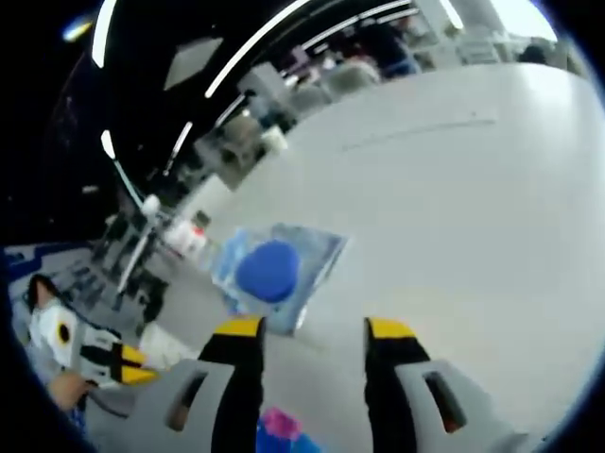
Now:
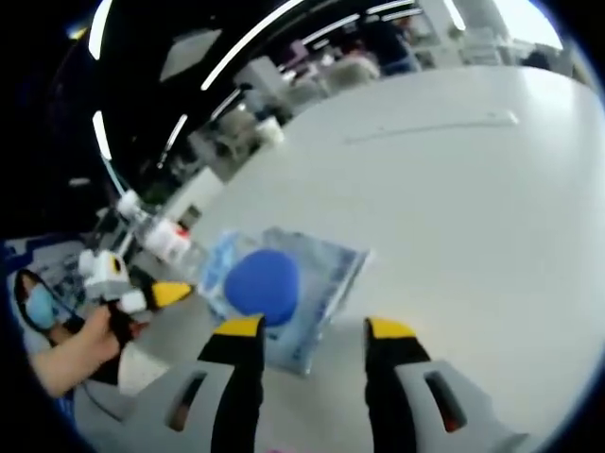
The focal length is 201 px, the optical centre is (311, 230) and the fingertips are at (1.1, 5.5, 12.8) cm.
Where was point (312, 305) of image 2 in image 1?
[305, 280]
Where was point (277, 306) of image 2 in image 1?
[279, 286]
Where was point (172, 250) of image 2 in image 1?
[191, 246]
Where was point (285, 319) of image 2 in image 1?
[285, 295]
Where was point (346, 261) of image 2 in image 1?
[333, 245]
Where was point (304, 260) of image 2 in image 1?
[303, 248]
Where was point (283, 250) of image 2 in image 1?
[286, 241]
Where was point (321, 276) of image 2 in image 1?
[315, 258]
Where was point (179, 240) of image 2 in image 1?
[196, 237]
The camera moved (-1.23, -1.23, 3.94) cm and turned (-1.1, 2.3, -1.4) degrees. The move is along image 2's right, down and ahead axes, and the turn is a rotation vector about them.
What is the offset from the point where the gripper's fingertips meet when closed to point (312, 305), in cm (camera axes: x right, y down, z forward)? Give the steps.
Match in image 1: (305, 280)
Lens distortion: small
Corrected for the turn = (305, 280) rotated by (1.1, -2.3, 1.4) degrees = (296, 276)
Disparity in y = 276 - 305 = -29 px
Pixels from centre = 276 - 230 = 46 px
Depth = (focal length * move down - pixels from centre * move ahead) / disparity = (201 * (-1.23) - 46 * 3.94) / (-29) = (-247.23 - 181.24) / (-29) = -428.47 / (-29) = 14.8 cm
Right of the camera ≈ 0.1 cm
Down from the camera ≈ 5.8 cm
Offset = (right, down, depth) - fingertips = (0.1, 5.8, 14.8) - (1.1, 5.5, 12.8) = (-1.0, 0.3, 2.0) cm
Between the fingers? no
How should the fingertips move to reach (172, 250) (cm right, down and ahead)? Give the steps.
Match in image 1: (191, 246)
Lens distortion: too large to triangulate
Estimated depth ≈ 21.1 cm
Right of the camera ≈ -17.8 cm
Down from the camera ≈ 2.6 cm
Offset = (right, down, depth) - fingertips = (-17.8, 2.6, 21.1) - (1.1, 5.5, 12.8) = (-18.9, -2.9, 8.3) cm
Between the fingers? no
